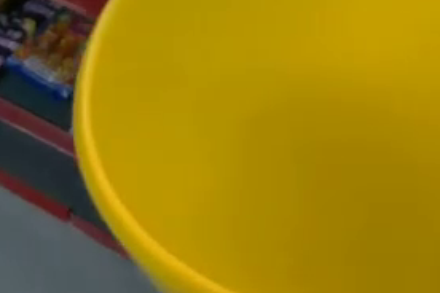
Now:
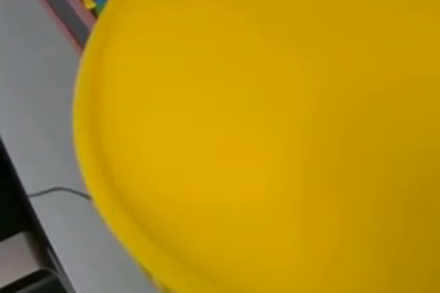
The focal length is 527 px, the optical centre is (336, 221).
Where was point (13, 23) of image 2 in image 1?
out of view
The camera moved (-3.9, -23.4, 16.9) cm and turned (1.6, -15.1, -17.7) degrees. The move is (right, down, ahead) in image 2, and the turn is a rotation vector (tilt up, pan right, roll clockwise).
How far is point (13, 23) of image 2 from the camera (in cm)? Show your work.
Match in image 1: out of view, so can't triangulate
Depth by eye ~ 181.9 cm
